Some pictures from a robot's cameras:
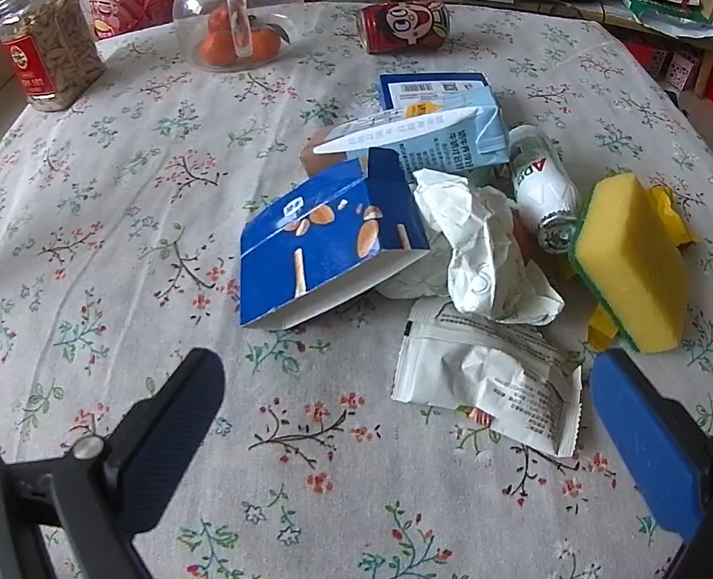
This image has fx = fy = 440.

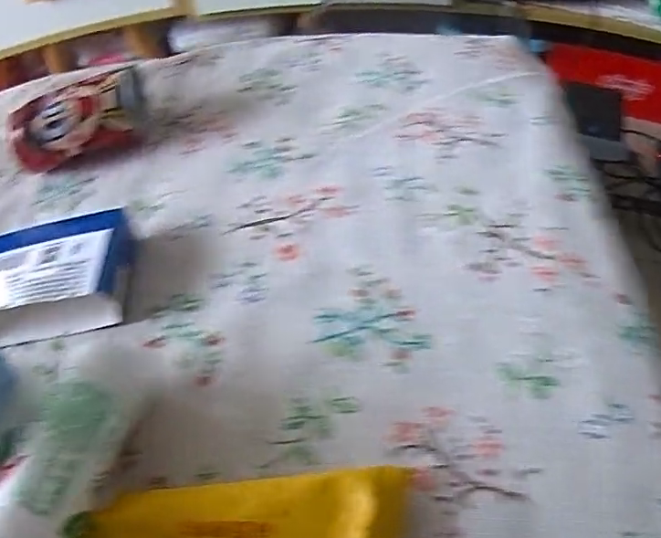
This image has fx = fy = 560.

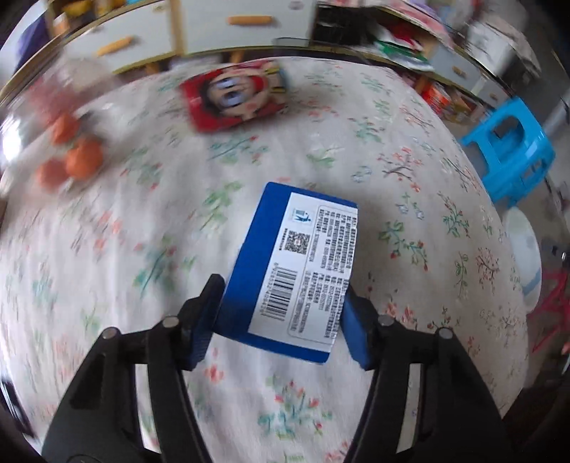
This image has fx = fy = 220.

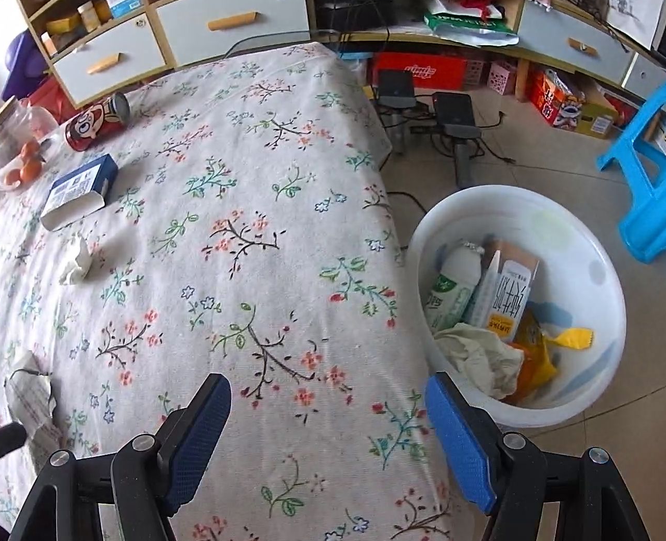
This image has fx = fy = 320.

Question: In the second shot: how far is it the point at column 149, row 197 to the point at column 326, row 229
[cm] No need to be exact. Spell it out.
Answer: eleven centimetres

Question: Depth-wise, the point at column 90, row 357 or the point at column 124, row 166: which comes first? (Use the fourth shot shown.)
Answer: the point at column 90, row 357

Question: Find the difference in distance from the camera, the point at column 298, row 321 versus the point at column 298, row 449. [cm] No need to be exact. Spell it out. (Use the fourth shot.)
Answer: four centimetres

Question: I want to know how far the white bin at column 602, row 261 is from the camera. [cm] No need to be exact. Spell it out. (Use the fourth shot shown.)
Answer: nineteen centimetres

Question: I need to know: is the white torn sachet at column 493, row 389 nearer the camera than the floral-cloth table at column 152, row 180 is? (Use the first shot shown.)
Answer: yes

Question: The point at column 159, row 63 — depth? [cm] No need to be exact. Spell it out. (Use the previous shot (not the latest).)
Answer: forty-eight centimetres

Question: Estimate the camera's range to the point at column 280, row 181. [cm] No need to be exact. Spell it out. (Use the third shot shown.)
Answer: sixteen centimetres

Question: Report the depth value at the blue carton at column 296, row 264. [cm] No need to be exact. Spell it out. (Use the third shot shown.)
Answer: ten centimetres

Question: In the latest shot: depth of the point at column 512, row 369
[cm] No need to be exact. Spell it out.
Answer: twenty-two centimetres

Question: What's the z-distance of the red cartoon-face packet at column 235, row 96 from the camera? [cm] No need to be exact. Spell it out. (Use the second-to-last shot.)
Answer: fifteen centimetres

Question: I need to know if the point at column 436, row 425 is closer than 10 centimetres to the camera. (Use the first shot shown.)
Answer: no

